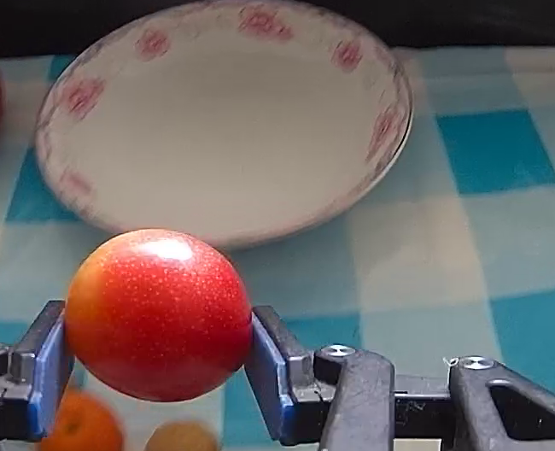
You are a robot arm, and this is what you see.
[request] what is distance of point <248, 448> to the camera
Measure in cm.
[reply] 22.7
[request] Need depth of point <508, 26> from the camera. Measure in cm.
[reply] 35.0
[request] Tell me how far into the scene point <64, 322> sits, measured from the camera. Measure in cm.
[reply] 12.4
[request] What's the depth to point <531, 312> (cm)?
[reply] 25.4
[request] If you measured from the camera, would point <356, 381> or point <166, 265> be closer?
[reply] point <356, 381>
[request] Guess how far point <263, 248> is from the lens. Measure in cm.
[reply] 28.4
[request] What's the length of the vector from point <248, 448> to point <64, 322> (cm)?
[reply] 12.5
